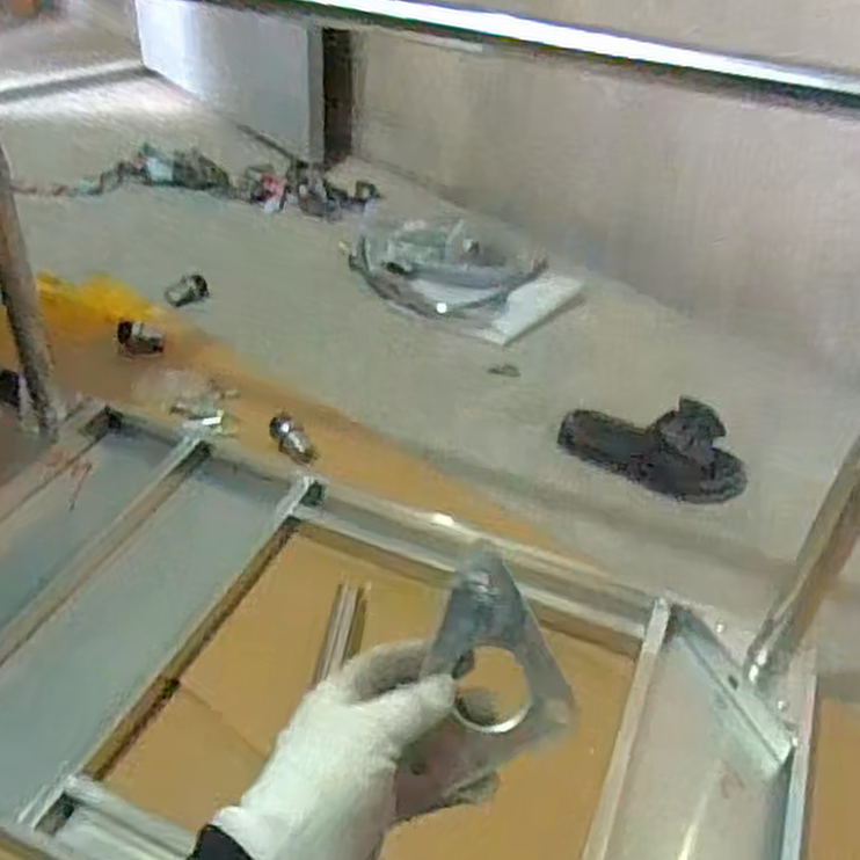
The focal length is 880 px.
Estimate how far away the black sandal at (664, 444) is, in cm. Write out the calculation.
Edge pixels: (562, 419), (746, 480)
Actual size ≈ 24.6 cm
Size in pixels = sqrt((746 - 562)^2 + (480 - 419)^2) = 194 px
Depth = focal length * actual size / size in pixels = 880 * 24.6 / 194 = 111.6 cm
